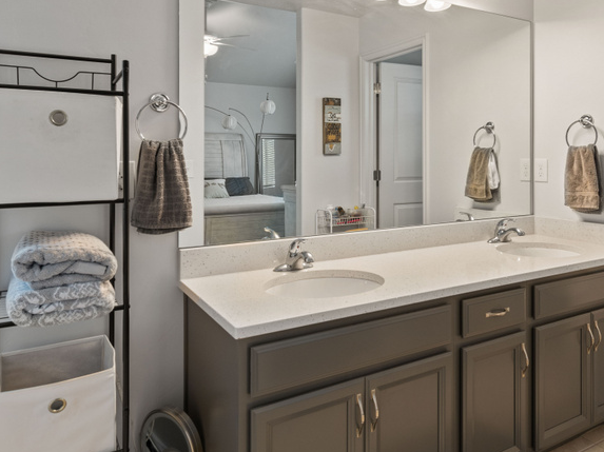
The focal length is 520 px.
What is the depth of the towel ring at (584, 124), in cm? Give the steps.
Opposite edges: (564, 134), (598, 134)
Real size ≈ 16.3 cm
Size in the image = 598 − 564 = 34 px
Depth = focal length × real size ÷ size in the image = 520 × 16.3 ÷ 34 = 249.3 cm
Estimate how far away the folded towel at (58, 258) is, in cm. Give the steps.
Opposite edges: (11, 266), (117, 260)
Real size ≈ 26.7 cm
Size in the image = √((117 − 11)² + (266 − 260)²) = 106 px
Depth = focal length × real size ÷ size in the image = 520 × 26.7 ÷ 106 = 131.0 cm
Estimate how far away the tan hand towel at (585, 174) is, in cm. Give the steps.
Opposite edges: (582, 145), (582, 212)
Real size ≈ 31.8 cm
Size in the image = 212 − 145 = 67 px
Depth = focal length × real size ÷ size in the image = 520 × 31.8 ÷ 67 = 246.8 cm
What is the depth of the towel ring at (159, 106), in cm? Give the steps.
Opposite edges: (135, 121), (188, 121)
Real size ≈ 17.9 cm
Size in the image = 188 − 135 = 53 px
Depth = focal length × real size ÷ size in the image = 520 × 17.9 ÷ 53 = 175.6 cm
